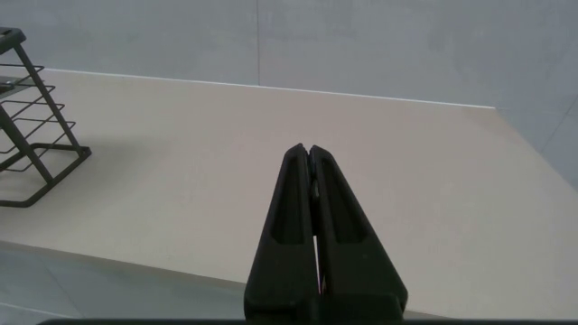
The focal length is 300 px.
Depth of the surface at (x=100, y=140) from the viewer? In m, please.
0.521
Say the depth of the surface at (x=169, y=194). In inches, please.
16.7
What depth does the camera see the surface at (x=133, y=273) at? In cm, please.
37.1
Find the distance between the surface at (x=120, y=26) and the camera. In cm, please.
79.2
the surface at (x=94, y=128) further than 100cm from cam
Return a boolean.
false
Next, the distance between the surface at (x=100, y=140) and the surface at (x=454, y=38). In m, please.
0.797
